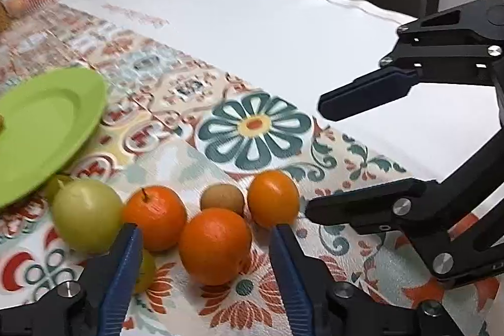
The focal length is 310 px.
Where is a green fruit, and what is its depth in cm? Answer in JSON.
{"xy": [86, 210], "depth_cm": 17.4}
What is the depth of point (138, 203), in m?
0.176
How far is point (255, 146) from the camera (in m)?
0.237
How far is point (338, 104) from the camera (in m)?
0.155
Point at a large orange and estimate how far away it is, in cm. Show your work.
Position in the image: (215, 242)
Edges: (193, 278), (236, 213)
Size in the image = √((236 − 193)² + (278 − 213)²) = 78 px
True size ≈ 4.0 cm
Distance = focal length × true size / size in the image = 310 × 4.0 / 78 = 15.9 cm
